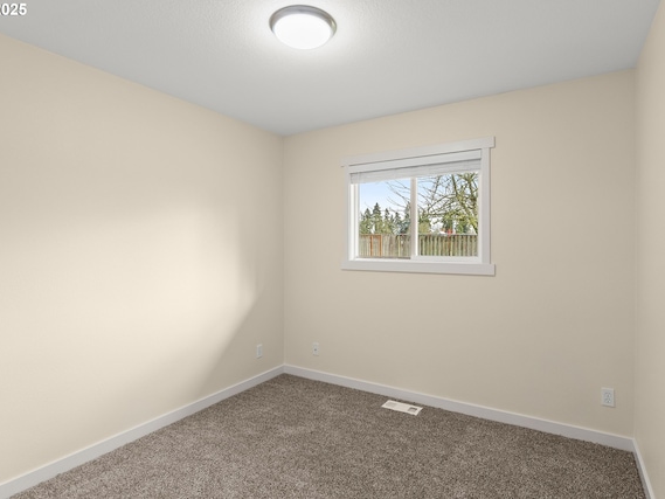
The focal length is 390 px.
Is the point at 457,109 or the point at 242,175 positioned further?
the point at 242,175

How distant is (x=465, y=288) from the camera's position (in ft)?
9.91

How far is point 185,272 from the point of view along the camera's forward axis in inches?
123

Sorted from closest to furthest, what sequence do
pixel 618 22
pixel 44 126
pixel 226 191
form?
1. pixel 618 22
2. pixel 44 126
3. pixel 226 191

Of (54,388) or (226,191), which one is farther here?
(226,191)

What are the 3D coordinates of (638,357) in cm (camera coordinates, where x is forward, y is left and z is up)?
(231, -188, -66)

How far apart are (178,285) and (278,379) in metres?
1.47

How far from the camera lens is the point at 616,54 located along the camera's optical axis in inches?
87.4

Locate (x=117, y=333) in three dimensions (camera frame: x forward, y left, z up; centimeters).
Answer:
(265, 143, -56)

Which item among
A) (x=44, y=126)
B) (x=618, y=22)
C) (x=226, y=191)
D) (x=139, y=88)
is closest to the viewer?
(x=618, y=22)

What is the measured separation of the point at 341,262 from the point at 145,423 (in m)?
2.01

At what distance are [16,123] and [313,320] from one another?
2.68 meters

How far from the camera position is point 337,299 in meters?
3.73

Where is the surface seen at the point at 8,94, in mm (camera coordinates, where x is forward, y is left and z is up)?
(2153, 1733, 834)

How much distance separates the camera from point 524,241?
2778 mm

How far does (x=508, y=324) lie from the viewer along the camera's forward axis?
9.33 feet

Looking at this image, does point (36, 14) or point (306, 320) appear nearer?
point (36, 14)

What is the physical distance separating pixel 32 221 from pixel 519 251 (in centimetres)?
311

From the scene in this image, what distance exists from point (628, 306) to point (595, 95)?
1399mm

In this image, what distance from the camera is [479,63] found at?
7.85 ft

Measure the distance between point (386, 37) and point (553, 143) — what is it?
1.42m

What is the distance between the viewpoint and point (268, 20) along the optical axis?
198cm

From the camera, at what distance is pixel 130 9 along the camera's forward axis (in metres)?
1.91
